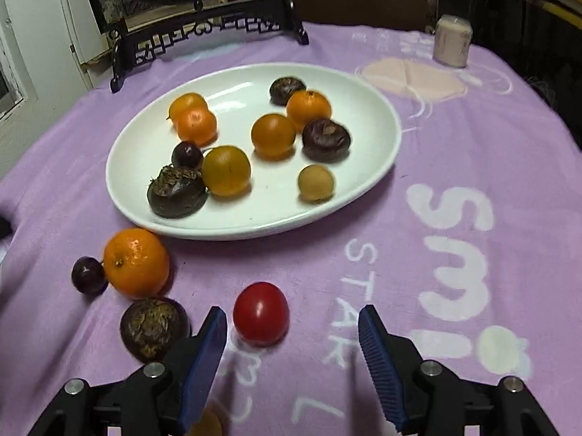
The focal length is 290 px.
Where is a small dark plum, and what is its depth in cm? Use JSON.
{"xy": [89, 276], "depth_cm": 16.2}
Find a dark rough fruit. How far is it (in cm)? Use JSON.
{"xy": [154, 328], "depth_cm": 14.0}
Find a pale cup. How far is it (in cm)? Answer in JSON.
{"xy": [452, 41], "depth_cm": 36.0}
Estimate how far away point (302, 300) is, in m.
0.17
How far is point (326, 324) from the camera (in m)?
0.16
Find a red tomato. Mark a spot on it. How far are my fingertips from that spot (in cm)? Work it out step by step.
Where the fingertips would meet: at (297, 319), depth ~ 12.9 cm
Red tomato: at (261, 313), depth ~ 14.0 cm
Ahead = object depth - fingertip depth = 14.0 - 12.9 = 1.1 cm
Right of the fingertips ~ -1.7 cm
Down from the fingertips ~ 0.0 cm
Straight-line distance = sqrt(ahead**2 + right**2 + down**2) = sqrt(1.1**2 + (-1.7)**2 + 0.0**2) = 2.0 cm
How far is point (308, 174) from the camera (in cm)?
19.1
